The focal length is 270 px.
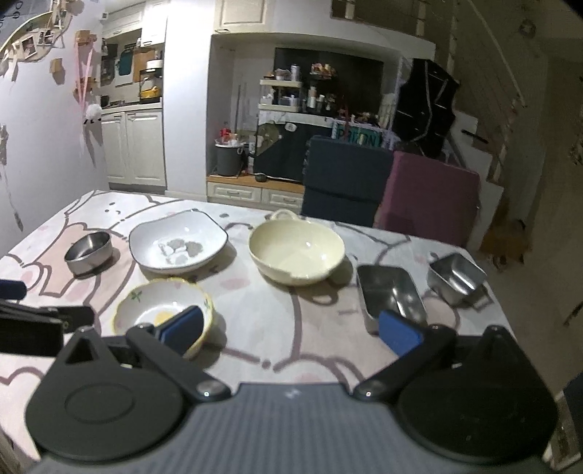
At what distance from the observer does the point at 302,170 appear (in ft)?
7.085

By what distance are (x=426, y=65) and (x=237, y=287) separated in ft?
6.453

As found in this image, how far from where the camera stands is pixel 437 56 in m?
1.413

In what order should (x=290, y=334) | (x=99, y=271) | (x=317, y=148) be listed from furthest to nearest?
(x=317, y=148), (x=99, y=271), (x=290, y=334)

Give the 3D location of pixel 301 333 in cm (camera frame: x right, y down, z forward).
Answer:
(1.5, 13.4, 41.2)

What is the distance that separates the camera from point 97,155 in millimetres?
989

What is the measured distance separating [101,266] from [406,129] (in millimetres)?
1988

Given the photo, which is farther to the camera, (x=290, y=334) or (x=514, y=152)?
(x=514, y=152)

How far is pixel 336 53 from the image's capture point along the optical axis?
1873mm

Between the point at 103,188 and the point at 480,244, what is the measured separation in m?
2.968

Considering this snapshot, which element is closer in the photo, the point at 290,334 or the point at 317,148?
the point at 290,334

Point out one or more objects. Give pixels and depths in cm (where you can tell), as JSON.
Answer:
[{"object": "smaller tin", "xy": [456, 278]}, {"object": "larger tin", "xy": [391, 294], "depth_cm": 50.2}]

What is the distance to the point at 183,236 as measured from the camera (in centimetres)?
59.6

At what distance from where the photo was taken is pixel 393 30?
1.347 m

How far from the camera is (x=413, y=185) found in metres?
1.754

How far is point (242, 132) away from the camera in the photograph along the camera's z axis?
2300 millimetres

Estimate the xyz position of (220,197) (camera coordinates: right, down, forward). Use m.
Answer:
(-0.626, -0.446, 2.296)

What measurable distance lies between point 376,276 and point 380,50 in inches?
75.75
